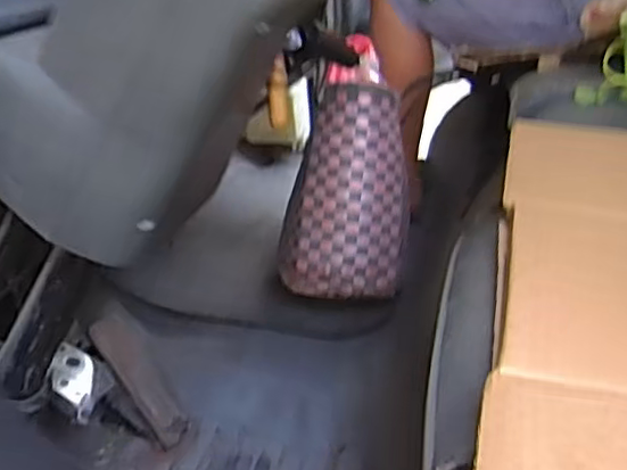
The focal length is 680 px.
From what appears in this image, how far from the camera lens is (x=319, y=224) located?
3.096 ft

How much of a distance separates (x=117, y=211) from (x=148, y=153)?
1.73 inches

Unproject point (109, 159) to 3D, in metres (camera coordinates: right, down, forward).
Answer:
(-0.116, -0.046, 0.421)

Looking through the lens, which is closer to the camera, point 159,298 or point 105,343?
point 105,343

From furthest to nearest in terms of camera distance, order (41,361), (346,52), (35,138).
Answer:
(346,52) → (41,361) → (35,138)

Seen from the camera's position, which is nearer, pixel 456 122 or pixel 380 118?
pixel 380 118

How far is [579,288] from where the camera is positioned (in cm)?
39.9

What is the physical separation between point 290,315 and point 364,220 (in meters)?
0.20

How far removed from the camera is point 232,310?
1.05 m

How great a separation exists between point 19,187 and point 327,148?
0.54 meters

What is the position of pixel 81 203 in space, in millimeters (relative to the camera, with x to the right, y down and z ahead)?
(-135, -21, 434)

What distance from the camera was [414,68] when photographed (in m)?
1.29

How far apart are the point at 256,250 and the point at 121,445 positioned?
1.318 feet

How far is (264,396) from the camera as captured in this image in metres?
0.93

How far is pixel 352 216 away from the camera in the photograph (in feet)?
3.07

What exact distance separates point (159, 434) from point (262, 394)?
13.1 cm

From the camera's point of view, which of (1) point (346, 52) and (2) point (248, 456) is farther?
(2) point (248, 456)

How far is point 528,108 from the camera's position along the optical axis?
2.335 ft

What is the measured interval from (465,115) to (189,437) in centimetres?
93.6

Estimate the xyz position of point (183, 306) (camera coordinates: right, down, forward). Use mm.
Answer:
(-177, 98, 1032)

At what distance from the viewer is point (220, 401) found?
924mm

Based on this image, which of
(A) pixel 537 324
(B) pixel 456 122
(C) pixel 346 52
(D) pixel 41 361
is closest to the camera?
(A) pixel 537 324

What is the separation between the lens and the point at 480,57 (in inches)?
37.35
